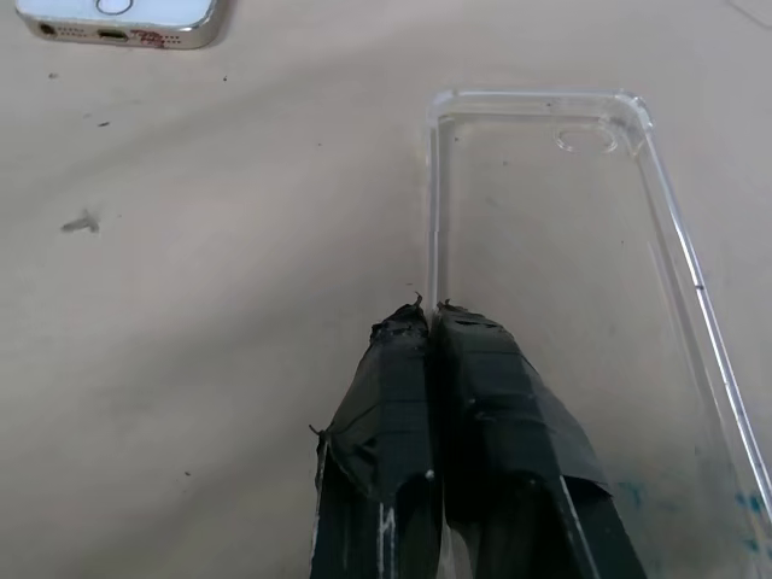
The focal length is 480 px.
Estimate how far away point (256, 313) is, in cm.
10.4
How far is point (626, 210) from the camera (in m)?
0.12
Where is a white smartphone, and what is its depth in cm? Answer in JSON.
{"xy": [129, 23], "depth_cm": 13.5}
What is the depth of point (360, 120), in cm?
12.6
